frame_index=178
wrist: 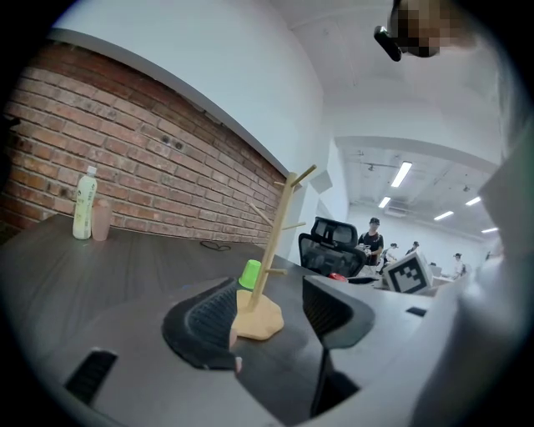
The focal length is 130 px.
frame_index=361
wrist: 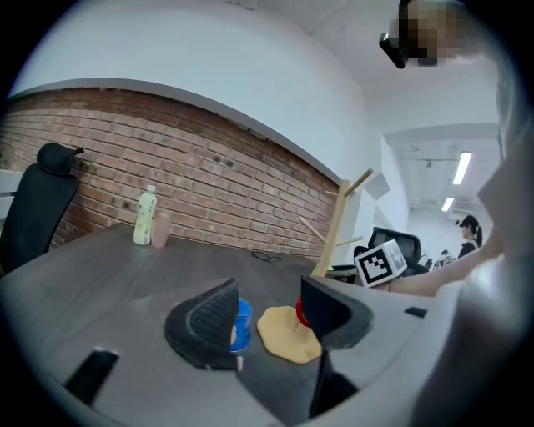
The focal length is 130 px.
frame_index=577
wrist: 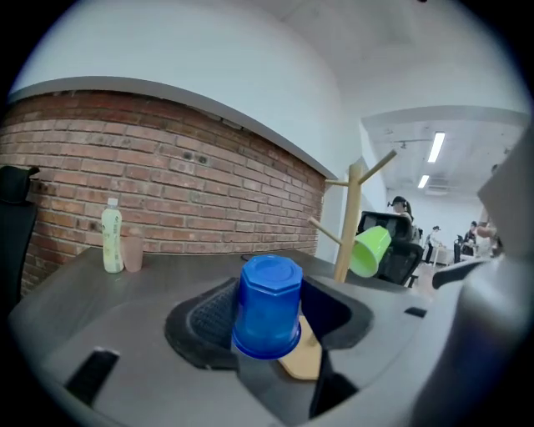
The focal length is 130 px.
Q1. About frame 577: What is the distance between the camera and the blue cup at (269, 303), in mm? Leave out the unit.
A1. 77

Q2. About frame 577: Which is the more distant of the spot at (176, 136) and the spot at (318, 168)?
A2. spot at (318, 168)

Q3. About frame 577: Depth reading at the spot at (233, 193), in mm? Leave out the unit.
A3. 636

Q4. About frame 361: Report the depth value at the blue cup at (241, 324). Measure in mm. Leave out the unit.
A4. 158

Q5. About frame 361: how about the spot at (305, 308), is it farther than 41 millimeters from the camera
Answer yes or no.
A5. yes

